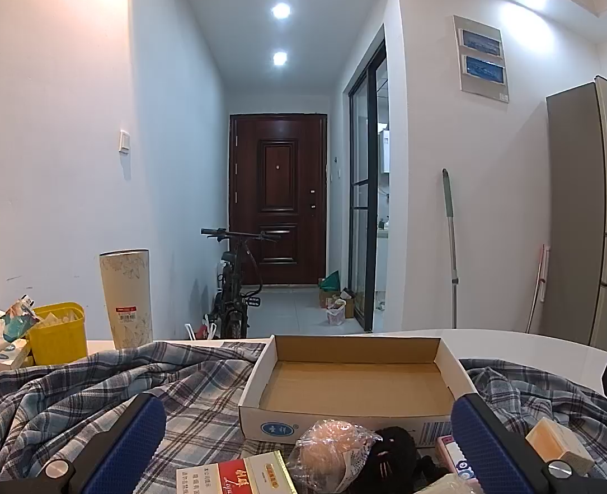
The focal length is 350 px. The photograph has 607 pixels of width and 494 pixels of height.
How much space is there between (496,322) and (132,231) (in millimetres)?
1937

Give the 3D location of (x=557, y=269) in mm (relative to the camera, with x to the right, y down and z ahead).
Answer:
(1459, 73, 1588)

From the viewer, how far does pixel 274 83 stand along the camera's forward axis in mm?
3768

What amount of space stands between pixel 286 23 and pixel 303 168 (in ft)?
6.994

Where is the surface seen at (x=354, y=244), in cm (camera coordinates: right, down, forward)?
(47.4, -2.7, 319.9)

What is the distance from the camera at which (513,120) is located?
1.601 metres

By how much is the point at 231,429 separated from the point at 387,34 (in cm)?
214.9

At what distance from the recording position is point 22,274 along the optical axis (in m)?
0.655

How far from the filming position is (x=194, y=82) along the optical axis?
7.635 feet

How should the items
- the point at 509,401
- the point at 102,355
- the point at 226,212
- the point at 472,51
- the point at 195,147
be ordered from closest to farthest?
1. the point at 509,401
2. the point at 102,355
3. the point at 472,51
4. the point at 195,147
5. the point at 226,212

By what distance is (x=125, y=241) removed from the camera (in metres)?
1.327

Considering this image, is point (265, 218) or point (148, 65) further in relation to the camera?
point (265, 218)

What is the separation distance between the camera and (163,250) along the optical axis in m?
1.850

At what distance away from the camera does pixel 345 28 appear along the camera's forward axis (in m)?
2.351

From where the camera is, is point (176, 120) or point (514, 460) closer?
point (514, 460)

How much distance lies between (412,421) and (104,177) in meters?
1.277

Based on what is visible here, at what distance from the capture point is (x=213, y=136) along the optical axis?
10.613ft
